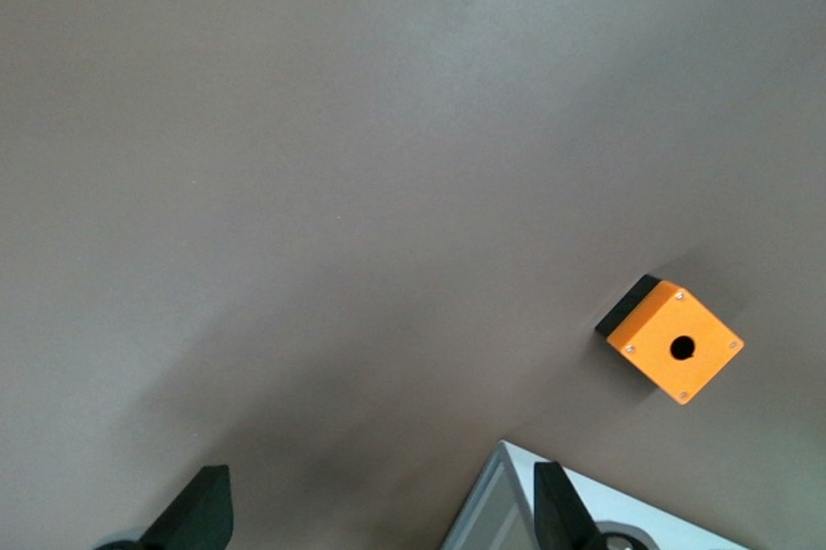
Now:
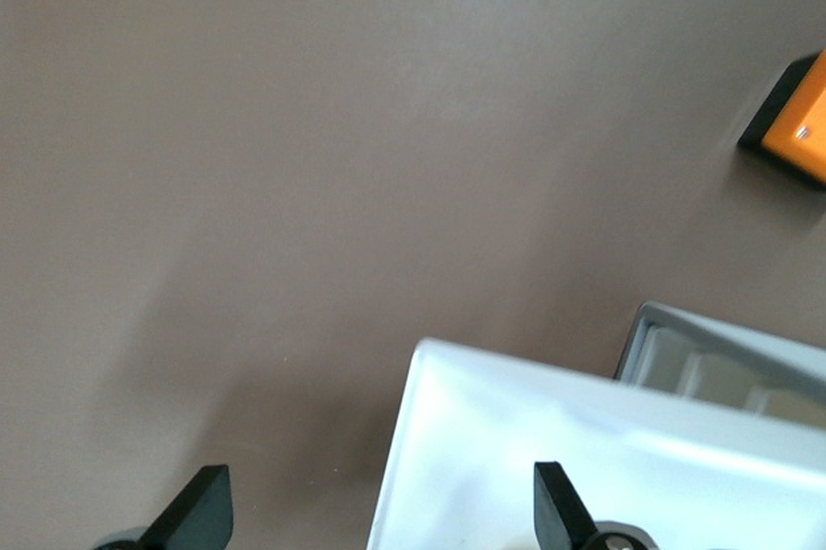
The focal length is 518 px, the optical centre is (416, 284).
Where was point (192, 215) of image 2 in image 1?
[130, 303]
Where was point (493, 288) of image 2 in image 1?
[381, 406]
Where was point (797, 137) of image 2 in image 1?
[626, 350]
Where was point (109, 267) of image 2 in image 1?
[47, 333]
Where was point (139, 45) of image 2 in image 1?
[103, 154]
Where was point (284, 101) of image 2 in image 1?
[226, 226]
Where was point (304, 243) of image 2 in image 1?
[225, 343]
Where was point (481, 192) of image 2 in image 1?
[383, 329]
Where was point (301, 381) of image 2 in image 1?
[206, 455]
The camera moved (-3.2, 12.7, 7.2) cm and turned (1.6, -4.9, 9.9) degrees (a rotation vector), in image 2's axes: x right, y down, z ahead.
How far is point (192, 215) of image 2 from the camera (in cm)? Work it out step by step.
In image 1: (130, 303)
Lens distortion: small
Corrected for the turn = (130, 303) rotated by (-1.6, 4.9, -9.9) degrees = (193, 360)
Disparity in y = 360 − 215 = 145 px
Pixels from centre = 360 − 284 = 76 px
Depth = (focal length × move down − pixels from centre × move ahead) ÷ disparity = (518 × 12.7 − 76 × 7.2) ÷ 145 = (6578.6 − 547.2) ÷ 145 = 6031.4 ÷ 145 = 41.6 cm
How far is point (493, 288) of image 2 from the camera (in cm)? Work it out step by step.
In image 1: (381, 406)
Lens distortion: small
Corrected for the turn = (381, 406) rotated by (-1.6, 4.9, -9.9) degrees = (448, 422)
Disparity in y = 422 − 288 = 134 px
Pixels from centre = 422 − 284 = 138 px
Depth = (focal length × move down − pixels from centre × move ahead) ÷ disparity = (518 × 12.7 − 138 × 7.2) ÷ 134 = (6578.6 − 993.6) ÷ 134 = 5585 ÷ 134 = 41.7 cm
